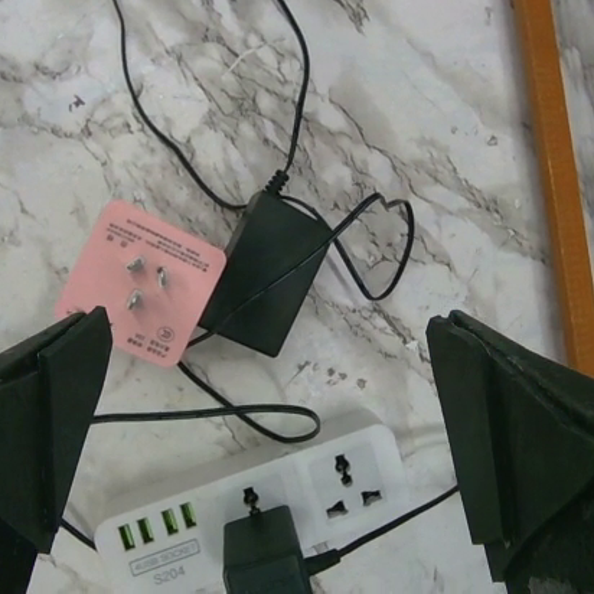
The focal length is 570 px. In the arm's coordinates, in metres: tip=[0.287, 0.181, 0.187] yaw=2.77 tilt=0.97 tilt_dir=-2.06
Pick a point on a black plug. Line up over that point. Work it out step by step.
Black plug: at (264, 561)
Going straight down, the gripper lands at: (242, 316)
Error right in the image ≈ 0.007 m
Error up in the image ≈ -0.103 m
Image right, in the arm's axes = (cos(yaw), sin(yaw)) = (cos(2.77), sin(2.77)) = (-0.932, 0.363)
Image up, in the arm's axes = (-sin(yaw), cos(yaw)) = (-0.363, -0.932)
Move = error right × image right + error up × image up = 0.007 × (-0.932, 0.363) + (-0.103) × (-0.363, -0.932) = (0.031, 0.099) m
New position = tip + move = (0.287, 0.181) + (0.031, 0.099) = (0.318, 0.280) m
Distance to move = √(0.031² + 0.099²) = 0.104 m
Lined up before moving (within 0.02 m)? 0.104 ≥ 0.02, so no
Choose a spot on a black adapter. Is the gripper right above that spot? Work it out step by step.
Black adapter: at (274, 237)
Going straight down, the gripper lands at: (242, 316)
Error right in the image ≈ 0.016 m
Error up in the image ≈ 0.038 m
Image right, in the arm's axes = (cos(yaw), sin(yaw)) = (cos(2.77), sin(2.77)) = (-0.932, 0.363)
Image up, in the arm's axes = (-sin(yaw), cos(yaw)) = (-0.363, -0.932)
Move = error right × image right + error up × image up = 0.016 × (-0.932, 0.363) + 0.038 × (-0.363, -0.932) = (-0.029, -0.030) m
New position = tip + move = (0.287, 0.181) + (-0.029, -0.030) = (0.258, 0.151) m
Distance to move = √((-0.029)² + (-0.030)²) = 0.042 m
Lined up (within 0.02 m)? 0.042 ≥ 0.02, so no
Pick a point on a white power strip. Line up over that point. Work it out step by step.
White power strip: at (162, 539)
Going straight down, the gripper lands at: (242, 316)
Error right in the image ≈ -0.040 m
Error up in the image ≈ -0.110 m
Image right, in the arm's axes = (cos(yaw), sin(yaw)) = (cos(2.77), sin(2.77)) = (-0.932, 0.363)
Image up, in the arm's axes = (-sin(yaw), cos(yaw)) = (-0.363, -0.932)
Move = error right × image right + error up × image up = -0.040 × (-0.932, 0.363) + (-0.110) × (-0.363, -0.932) = (0.077, 0.088) m
New position = tip + move = (0.287, 0.181) + (0.077, 0.088) = (0.364, 0.269) m
Distance to move = √(0.077² + 0.088²) = 0.117 m
Lined up before moving (within 0.02 m)? 0.117 ≥ 0.02, so no
